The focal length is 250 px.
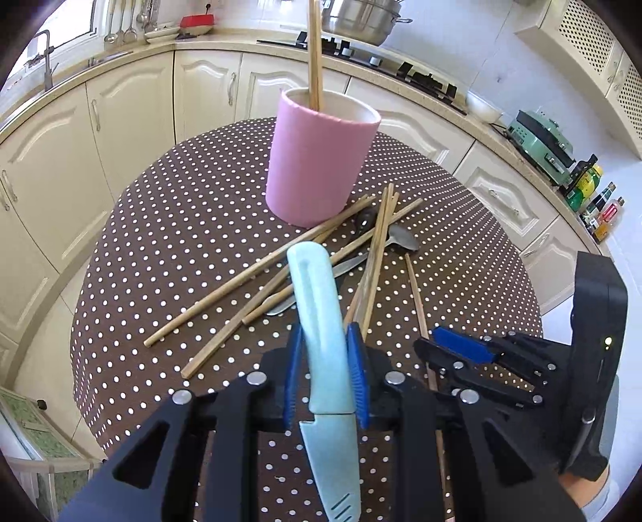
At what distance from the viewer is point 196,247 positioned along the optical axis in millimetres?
182

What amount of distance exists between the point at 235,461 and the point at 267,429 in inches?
0.87

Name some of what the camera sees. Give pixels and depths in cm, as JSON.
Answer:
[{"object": "pink cylindrical utensil holder", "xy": [317, 161], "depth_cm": 16.5}]

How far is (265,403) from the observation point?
7.0 cm

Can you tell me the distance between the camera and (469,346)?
15.6 cm

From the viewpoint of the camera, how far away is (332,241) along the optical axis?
222mm

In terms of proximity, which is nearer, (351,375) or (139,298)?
(351,375)

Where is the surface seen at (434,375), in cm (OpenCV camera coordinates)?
(9.0, 8.6, 17.3)

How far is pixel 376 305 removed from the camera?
0.198 metres

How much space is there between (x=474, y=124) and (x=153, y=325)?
0.796 metres

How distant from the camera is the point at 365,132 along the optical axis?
15.0 centimetres

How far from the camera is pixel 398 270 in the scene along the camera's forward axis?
0.224 meters

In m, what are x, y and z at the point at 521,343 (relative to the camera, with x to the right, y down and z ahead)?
(0.158, 0.059, 0.142)

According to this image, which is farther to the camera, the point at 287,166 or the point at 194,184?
the point at 194,184

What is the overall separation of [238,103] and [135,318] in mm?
887

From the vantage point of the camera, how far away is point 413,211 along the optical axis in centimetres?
28.7

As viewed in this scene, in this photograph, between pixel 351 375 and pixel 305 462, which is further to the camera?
pixel 305 462

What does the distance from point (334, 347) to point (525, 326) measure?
0.295 metres
